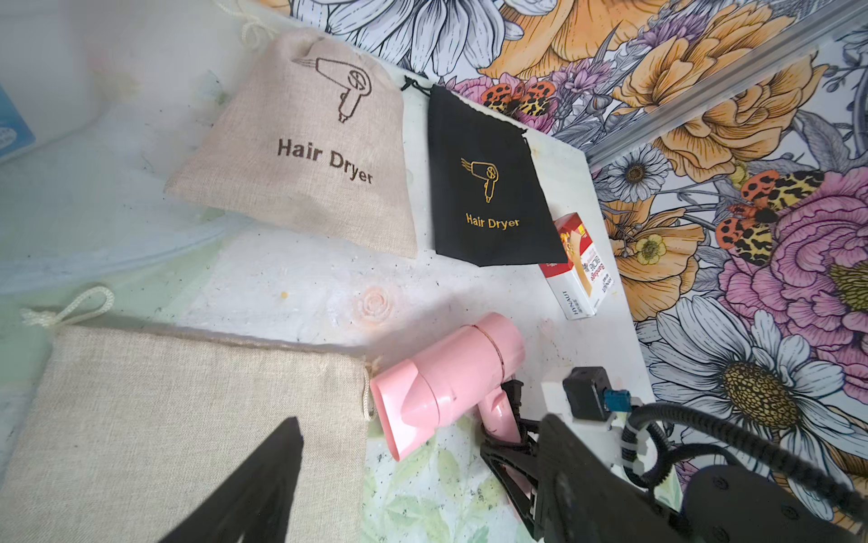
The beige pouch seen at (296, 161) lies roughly 21.3 cm from the fingertips.
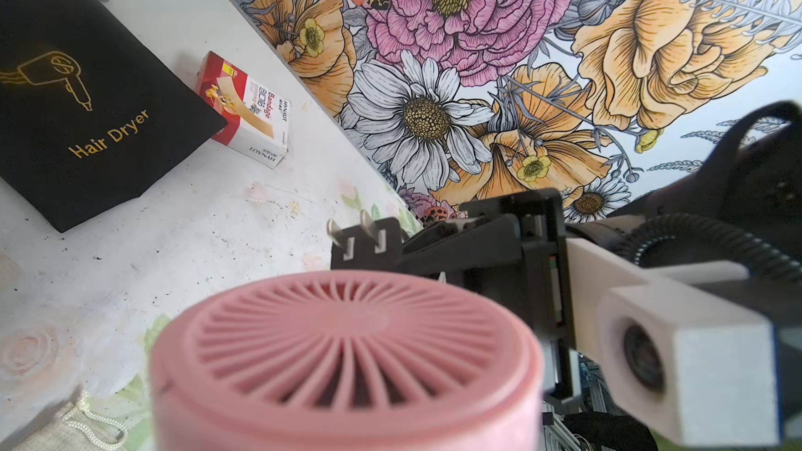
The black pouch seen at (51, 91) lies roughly 43.9 cm from the fingertips.
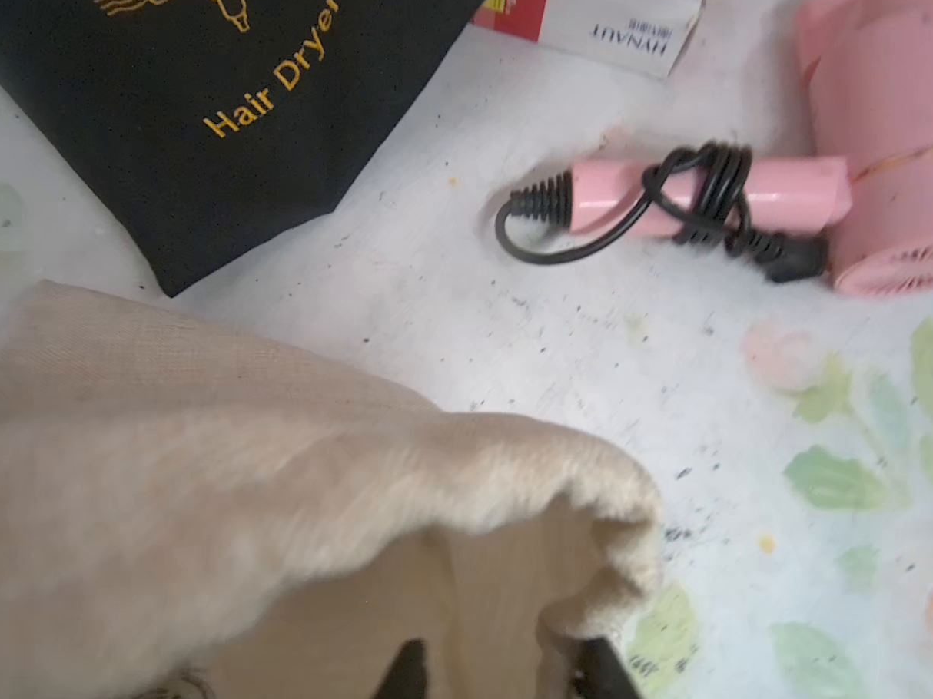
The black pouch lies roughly 29.4 cm from the fingertips.
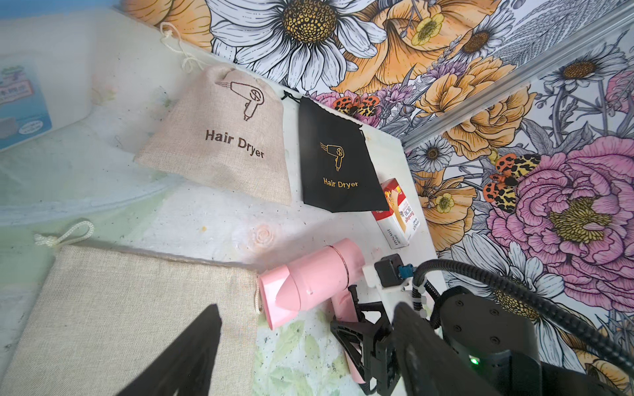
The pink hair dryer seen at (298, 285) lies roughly 19.9 cm from the fingertips.
